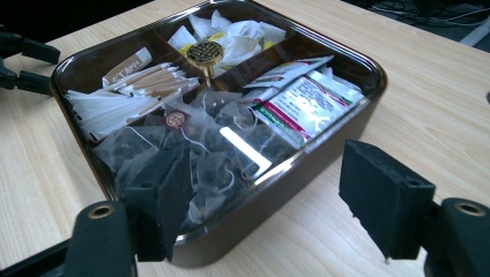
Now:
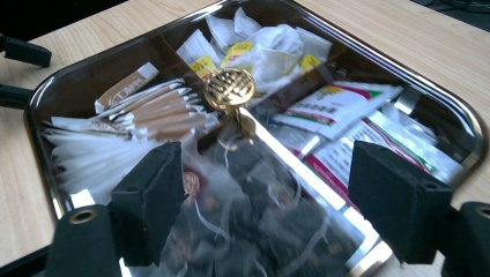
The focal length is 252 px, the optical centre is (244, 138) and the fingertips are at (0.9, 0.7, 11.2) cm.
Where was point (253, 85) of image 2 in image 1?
[222, 51]
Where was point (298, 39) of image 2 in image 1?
[260, 29]
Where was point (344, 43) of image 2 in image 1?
[294, 29]
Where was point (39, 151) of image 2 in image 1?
[67, 108]
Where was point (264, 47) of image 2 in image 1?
[233, 34]
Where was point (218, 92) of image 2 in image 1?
[196, 55]
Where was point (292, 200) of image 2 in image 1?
[251, 125]
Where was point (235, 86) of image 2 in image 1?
[209, 52]
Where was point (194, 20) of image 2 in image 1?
[179, 18]
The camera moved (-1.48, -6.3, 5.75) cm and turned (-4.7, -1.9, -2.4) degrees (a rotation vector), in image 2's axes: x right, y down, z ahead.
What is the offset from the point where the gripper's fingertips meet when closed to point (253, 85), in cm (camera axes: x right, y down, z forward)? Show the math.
Match in image 1: (222, 51)
Lens distortion: small
Corrected for the turn = (222, 51) rotated by (4.7, 1.9, 2.4) degrees = (234, 27)
Disparity in y = 27 - 85 = -58 px
Pixels from centre = 27 - 138 = -111 px
Depth = (focal length × move down - pixels from centre × move ahead) / disparity = (252 × (-6.3) - (-111) × 5.75) / (-58) = (-1587.6 - (-638.25)) / (-58) = -949.35 / (-58) = 16.4 cm
Right of the camera = (x - centre x) × depth / focal length = (253 - 244) × 16.4 / 252 = 0.6 cm
Down from the camera = (y - centre y) × depth / focal length = (85 - 138) × 16.4 / 252 = -3.4 cm
Offset = (right, down, depth) - fingertips = (0.6, -3.4, 16.4) - (0.9, 0.7, 11.2) = (-0.3, -4.1, 5.2) cm
If I closed now, would that point be between the fingertips? no
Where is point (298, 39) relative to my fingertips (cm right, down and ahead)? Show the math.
Match in image 1: (260, 29)
Lens distortion: small
Corrected for the turn = (260, 29) rotated by (4.7, 1.9, 2.4) degrees = (274, 4)
Disparity in y = 4 - 39 = -35 px
Pixels from centre = 4 - 138 = -134 px
Depth = (focal length × move down - pixels from centre × move ahead) / disparity = (252 × (-6.3) - (-134) × 5.75) / (-35) = (-1587.6 - (-770.5)) / (-35) = -817.1 / (-35) = 23.3 cm
Right of the camera = (x - centre x) × depth / focal length = (298 - 244) × 23.3 / 252 = 5.0 cm
Down from the camera = (y - centre y) × depth / focal length = (39 - 138) × 23.3 / 252 = -9.2 cm
Offset = (right, down, depth) - fingertips = (5.0, -9.2, 23.3) - (0.9, 0.7, 11.2) = (4.1, -9.9, 12.1) cm
If I closed now, would that point be between the fingertips? no
